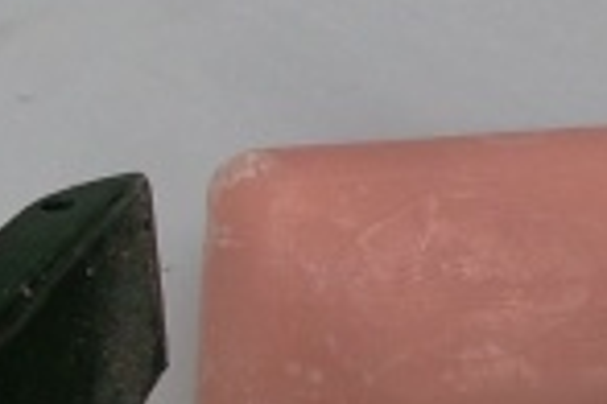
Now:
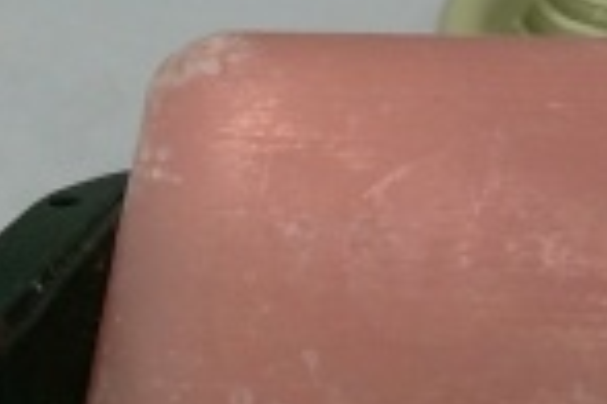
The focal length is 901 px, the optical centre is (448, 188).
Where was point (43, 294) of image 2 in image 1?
on the gripper
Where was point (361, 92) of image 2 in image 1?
moved
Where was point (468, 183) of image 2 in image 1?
moved
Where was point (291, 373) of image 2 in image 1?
moved
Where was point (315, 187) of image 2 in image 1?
moved
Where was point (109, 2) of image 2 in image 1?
[487, 37]
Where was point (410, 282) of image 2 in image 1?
moved
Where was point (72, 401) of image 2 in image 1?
on the gripper
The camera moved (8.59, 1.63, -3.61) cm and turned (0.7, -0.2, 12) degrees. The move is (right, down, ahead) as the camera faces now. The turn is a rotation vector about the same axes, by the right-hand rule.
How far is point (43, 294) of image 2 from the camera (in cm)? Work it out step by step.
Match in image 1: it moves with the camera, so can't triangulate
Depth ≈ 7.2 cm
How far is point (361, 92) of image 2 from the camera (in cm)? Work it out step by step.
Match in image 1: it moved, so can't triangulate
Depth ≈ 8.0 cm
